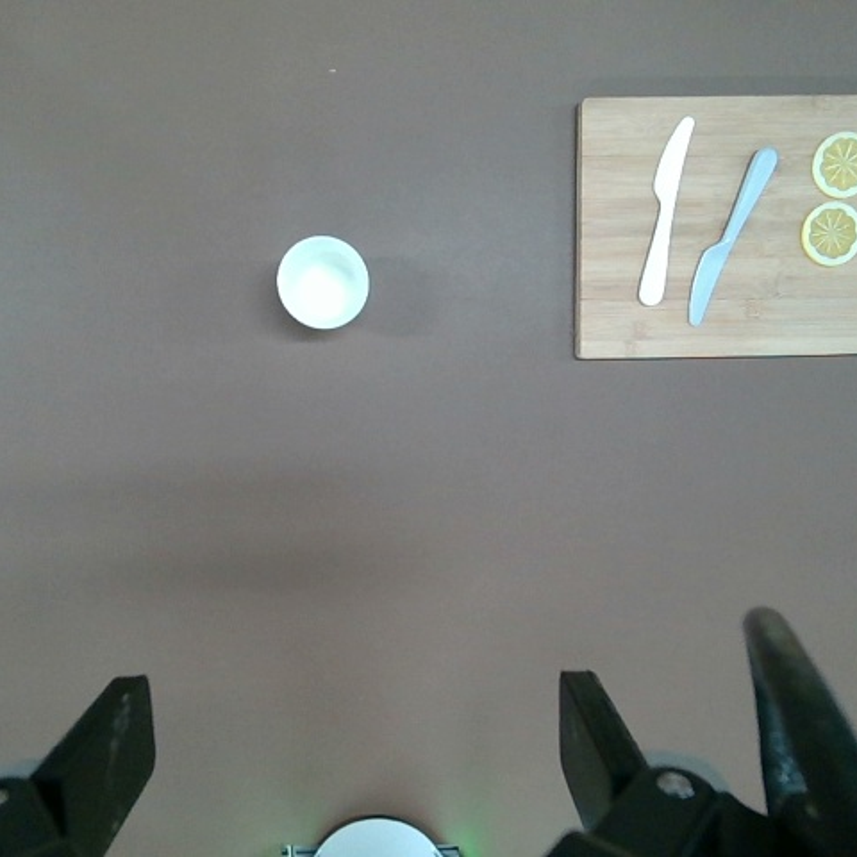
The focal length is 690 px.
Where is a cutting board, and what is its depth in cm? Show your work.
Pixel: (779, 304)
Opposite edges: (753, 96), (755, 353)
Size in pixels = √((755 - 753)² + (353 - 96)²) = 257 px
True size ≈ 24.0 cm
Distance = focal length · true size / size in pixels = 690 · 24.0 / 257 = 64.4 cm
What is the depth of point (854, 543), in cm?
70.5
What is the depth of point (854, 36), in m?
0.642
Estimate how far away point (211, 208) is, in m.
0.646
